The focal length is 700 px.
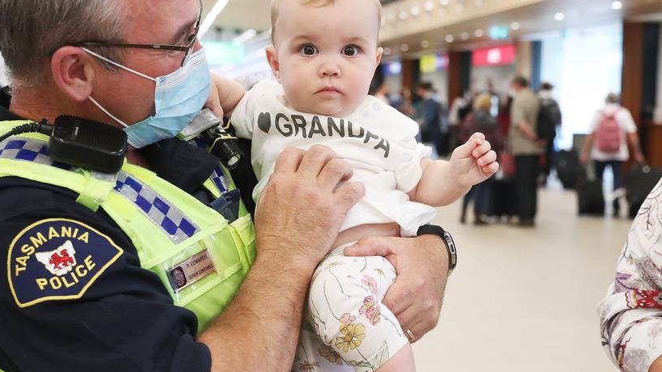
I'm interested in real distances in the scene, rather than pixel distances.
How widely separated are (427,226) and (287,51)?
506 millimetres

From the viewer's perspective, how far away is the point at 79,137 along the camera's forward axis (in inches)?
40.5

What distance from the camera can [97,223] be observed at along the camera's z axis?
99 centimetres

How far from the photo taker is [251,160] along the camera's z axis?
1.58 m

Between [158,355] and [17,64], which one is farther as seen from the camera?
[17,64]

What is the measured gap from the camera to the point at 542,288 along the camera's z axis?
225 inches

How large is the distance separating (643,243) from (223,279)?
0.88 metres

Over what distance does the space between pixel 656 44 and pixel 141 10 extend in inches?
569

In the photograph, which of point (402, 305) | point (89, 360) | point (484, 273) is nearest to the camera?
point (89, 360)

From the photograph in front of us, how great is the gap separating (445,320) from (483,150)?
3673 millimetres

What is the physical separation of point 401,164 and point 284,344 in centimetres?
61

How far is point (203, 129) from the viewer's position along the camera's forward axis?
1417mm

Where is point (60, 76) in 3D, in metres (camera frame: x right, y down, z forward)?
(-0.43, -0.17, 1.12)

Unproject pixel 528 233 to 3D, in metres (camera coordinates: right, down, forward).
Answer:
(2.30, 0.56, 8.20)

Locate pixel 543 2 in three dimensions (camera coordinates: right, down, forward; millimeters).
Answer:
(3275, -2834, 10709)

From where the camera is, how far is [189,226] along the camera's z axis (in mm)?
1130

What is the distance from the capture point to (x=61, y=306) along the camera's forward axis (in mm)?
917

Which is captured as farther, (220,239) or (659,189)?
(659,189)

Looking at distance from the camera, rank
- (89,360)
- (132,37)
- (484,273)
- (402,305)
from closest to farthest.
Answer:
(89,360)
(132,37)
(402,305)
(484,273)

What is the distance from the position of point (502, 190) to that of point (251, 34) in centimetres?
1868

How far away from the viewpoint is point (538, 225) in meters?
8.82

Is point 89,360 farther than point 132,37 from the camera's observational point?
No

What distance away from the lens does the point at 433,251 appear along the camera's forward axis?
1505mm
